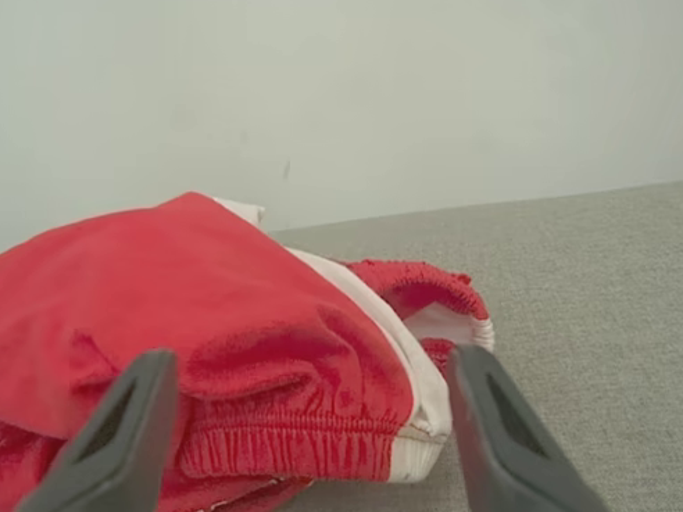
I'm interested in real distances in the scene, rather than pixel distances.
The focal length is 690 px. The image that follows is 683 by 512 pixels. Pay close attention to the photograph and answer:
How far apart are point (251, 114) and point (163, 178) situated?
0.363 feet

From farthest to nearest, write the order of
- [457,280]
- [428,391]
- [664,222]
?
[664,222] > [457,280] > [428,391]

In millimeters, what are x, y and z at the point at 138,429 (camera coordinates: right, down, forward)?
(-27, 23, 89)

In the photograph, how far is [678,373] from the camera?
26.4cm

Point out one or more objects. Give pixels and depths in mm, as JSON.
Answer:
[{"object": "red garment", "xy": [142, 314], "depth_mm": 187}]

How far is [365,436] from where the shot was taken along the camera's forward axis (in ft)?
0.605

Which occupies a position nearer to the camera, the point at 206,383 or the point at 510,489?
the point at 510,489

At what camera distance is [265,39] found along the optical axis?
24.44 inches

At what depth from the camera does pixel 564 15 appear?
59.3 cm

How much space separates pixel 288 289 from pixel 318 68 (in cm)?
46.5

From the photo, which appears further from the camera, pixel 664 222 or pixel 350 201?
pixel 350 201

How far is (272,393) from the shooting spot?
0.614ft

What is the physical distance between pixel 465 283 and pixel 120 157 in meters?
0.503

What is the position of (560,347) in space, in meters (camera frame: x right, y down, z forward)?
(0.096, 0.040, 0.292)

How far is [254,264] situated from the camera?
20.7 cm

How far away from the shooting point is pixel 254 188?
2.199 feet

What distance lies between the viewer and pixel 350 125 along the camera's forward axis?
0.643m

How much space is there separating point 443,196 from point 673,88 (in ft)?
0.708
